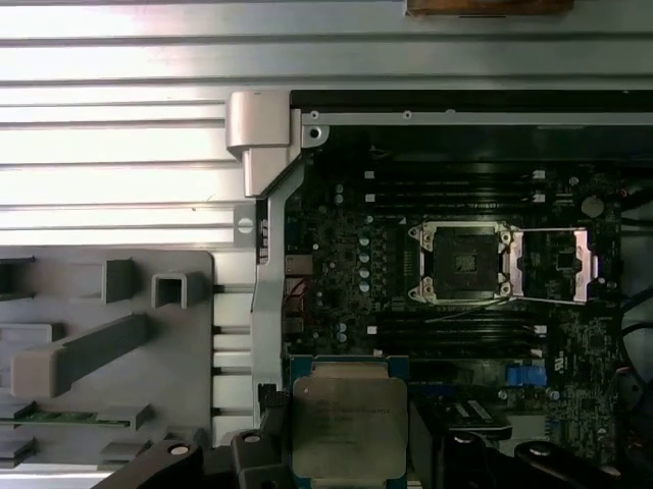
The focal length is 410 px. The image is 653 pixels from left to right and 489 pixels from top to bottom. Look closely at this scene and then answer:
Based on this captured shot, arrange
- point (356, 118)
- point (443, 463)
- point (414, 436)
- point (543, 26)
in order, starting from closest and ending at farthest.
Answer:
point (443, 463), point (414, 436), point (356, 118), point (543, 26)

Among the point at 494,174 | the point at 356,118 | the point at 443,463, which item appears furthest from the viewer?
the point at 494,174

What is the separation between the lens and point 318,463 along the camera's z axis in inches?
5.85

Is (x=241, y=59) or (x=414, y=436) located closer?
(x=414, y=436)

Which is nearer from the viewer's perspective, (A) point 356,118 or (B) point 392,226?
(A) point 356,118

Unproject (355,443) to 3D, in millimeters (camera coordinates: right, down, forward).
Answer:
(11, 72, 149)

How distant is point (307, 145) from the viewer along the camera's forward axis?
219 millimetres

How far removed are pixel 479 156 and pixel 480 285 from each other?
0.375 feet

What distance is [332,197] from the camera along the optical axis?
1.191 feet

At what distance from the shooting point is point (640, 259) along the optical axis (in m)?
0.380

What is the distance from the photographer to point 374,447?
149 mm

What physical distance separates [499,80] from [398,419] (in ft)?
1.172

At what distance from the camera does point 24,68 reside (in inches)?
15.32

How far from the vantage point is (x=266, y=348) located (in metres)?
0.217

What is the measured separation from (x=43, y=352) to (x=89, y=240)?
172mm

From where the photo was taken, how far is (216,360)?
0.389m

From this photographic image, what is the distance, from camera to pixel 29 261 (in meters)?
0.379

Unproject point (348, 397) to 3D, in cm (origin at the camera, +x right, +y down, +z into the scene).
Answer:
(0.9, 5.5, 14.9)

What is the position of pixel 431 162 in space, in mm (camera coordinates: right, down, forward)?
(96, -77, 363)

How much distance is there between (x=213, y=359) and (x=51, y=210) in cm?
21.5

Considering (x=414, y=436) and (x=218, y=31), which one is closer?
(x=414, y=436)

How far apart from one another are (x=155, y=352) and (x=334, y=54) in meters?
0.333

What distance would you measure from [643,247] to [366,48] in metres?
0.325
